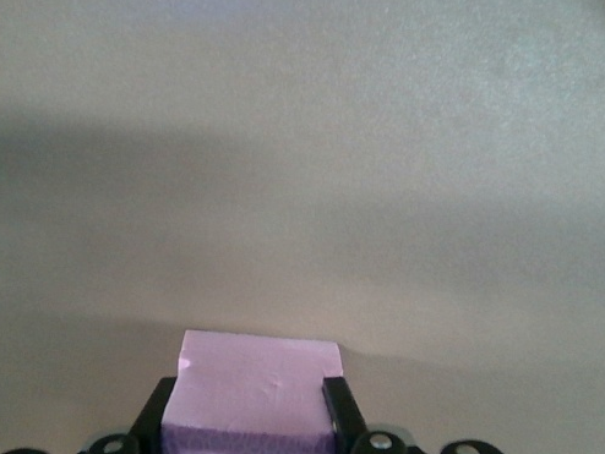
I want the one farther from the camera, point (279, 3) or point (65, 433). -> point (65, 433)
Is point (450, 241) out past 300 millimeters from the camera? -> Nope.
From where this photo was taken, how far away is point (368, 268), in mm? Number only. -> 179
